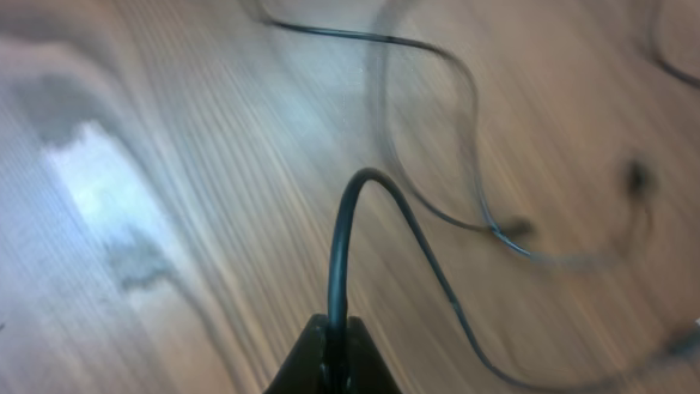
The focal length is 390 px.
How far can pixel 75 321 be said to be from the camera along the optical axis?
0.923 ft

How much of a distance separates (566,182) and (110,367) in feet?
1.18

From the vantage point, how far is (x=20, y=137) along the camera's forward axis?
11.33 inches

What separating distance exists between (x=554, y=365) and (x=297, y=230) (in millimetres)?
208

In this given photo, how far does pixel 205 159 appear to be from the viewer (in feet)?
0.94

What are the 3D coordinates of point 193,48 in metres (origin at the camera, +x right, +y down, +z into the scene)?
(-0.119, -0.112, 0.290)

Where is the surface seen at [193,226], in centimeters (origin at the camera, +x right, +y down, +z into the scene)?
(-11.6, 2.2, 28.4)

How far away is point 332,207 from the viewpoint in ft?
0.93

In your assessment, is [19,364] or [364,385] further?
[19,364]

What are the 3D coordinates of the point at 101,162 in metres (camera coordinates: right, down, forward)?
(-0.188, -0.026, 0.286)

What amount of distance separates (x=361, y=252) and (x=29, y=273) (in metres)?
0.25

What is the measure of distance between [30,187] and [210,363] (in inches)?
7.52

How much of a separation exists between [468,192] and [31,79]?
1.122 feet

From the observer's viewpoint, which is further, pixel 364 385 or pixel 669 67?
pixel 669 67

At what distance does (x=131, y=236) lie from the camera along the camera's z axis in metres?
0.28

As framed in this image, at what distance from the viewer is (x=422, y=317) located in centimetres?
28.0

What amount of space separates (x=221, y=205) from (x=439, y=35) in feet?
0.67

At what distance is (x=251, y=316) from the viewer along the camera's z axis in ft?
0.92

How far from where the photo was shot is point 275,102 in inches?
11.33

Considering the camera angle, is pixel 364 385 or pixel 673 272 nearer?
pixel 364 385

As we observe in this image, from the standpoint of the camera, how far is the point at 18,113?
0.29 meters
